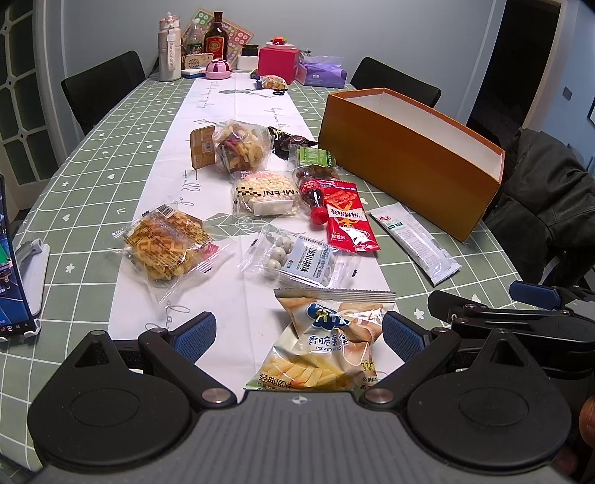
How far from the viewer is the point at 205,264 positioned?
0.876ft

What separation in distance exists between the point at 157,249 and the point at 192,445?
0.25 meters

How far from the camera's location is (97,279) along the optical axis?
0.816 ft

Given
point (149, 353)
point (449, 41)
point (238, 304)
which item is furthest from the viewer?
point (449, 41)

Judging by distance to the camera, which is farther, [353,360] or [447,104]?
[447,104]

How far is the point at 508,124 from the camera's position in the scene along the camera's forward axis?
2438mm

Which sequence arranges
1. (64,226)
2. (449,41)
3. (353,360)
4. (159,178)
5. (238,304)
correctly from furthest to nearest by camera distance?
(449,41)
(159,178)
(64,226)
(238,304)
(353,360)

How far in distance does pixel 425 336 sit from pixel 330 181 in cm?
33.5

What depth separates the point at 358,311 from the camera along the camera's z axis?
0.713ft

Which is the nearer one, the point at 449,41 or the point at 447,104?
the point at 449,41

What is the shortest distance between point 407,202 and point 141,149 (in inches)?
18.78

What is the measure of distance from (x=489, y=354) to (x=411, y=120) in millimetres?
575

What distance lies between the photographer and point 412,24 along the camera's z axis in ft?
2.91

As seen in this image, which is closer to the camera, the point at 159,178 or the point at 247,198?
the point at 247,198

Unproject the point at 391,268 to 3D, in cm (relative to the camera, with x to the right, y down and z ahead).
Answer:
(11.1, 2.4, 31.8)

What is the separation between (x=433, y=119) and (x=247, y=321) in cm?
52.4

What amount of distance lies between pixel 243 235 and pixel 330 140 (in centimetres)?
24.2

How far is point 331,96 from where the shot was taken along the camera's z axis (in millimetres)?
396

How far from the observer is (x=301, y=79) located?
0.82 metres

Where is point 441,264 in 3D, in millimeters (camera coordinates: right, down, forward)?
(183, 20, 320)

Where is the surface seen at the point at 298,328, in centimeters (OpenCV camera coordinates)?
(0.0, 6.3, 21.5)

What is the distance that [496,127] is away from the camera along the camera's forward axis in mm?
2640

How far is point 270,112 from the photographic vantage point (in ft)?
1.98
